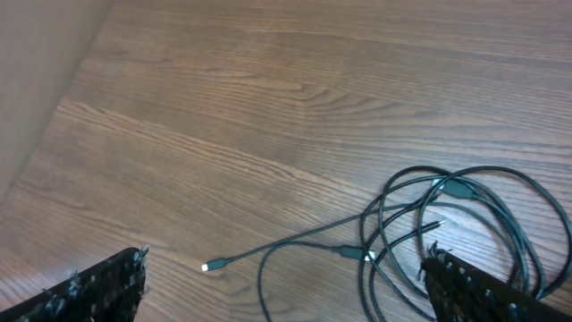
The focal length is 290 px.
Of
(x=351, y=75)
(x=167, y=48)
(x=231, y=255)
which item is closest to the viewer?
(x=231, y=255)

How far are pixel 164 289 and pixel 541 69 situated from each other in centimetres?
56.1

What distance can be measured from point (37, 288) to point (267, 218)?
398 millimetres

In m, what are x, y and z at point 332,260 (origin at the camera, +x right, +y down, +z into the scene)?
(0.055, 0.119, 0.350)

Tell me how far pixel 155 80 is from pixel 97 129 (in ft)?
0.451

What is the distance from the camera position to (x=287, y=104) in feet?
1.407

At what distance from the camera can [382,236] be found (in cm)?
32.6

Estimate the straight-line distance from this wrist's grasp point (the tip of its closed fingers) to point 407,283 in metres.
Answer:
0.276

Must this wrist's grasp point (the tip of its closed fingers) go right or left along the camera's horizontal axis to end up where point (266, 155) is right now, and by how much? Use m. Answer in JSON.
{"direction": "left", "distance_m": 0.028}

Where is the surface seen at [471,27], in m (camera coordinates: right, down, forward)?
(0.249, -0.182, 0.388)

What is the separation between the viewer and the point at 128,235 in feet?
1.441

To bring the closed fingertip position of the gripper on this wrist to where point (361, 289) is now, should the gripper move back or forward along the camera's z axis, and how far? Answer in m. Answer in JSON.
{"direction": "forward", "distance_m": 0.234}

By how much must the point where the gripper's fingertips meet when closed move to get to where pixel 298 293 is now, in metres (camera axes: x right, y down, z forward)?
(0.014, 0.125, 0.255)

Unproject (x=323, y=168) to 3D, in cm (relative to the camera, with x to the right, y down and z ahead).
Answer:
(4.7, 0.9, 38.6)

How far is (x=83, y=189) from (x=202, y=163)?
9.01 inches

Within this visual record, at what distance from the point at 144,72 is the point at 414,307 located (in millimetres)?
558

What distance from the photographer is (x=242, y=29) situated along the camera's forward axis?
495 millimetres

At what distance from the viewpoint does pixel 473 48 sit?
1.243ft

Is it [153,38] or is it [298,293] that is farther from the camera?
[153,38]

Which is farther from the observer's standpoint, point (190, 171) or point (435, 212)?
point (190, 171)

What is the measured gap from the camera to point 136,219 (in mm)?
443

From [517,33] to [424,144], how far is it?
190 millimetres

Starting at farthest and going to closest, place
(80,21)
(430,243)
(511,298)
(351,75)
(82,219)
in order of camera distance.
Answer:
(80,21) → (82,219) → (351,75) → (430,243) → (511,298)

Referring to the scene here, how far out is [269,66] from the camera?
458 millimetres

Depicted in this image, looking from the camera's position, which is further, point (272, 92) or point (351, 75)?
point (272, 92)

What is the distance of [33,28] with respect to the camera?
20.32 inches

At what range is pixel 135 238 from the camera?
435 millimetres
